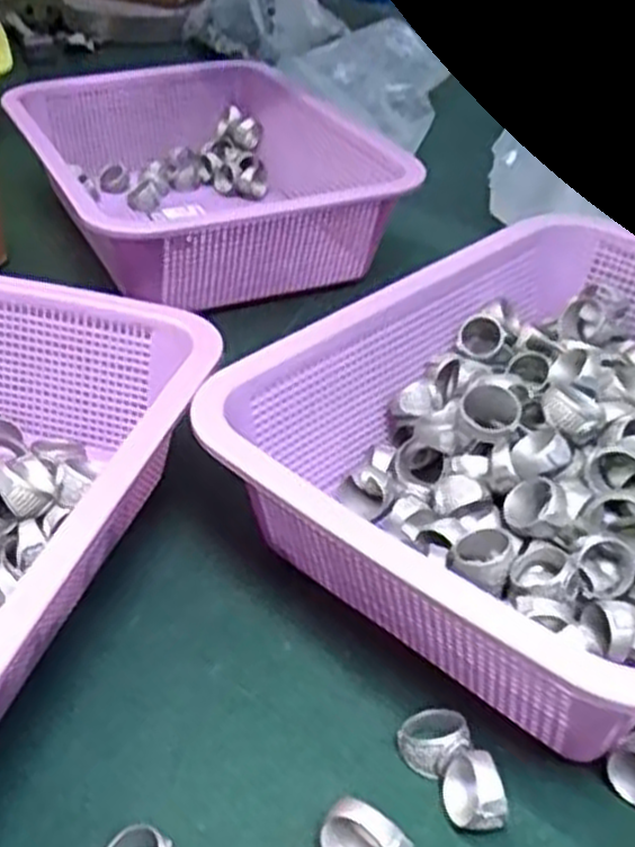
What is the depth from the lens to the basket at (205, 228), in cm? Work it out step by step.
Edges: (61, 204), (422, 164)
Real span across the view ≈ 27.0 cm
Apparent span = sqrt((422 - 61)^2 + (204 - 164)^2) = 363 px
Focal length ≈ 900 px
Distance from the camera = focal length * real span / apparent span = 900 * 27.0 / 363 = 66.9 cm
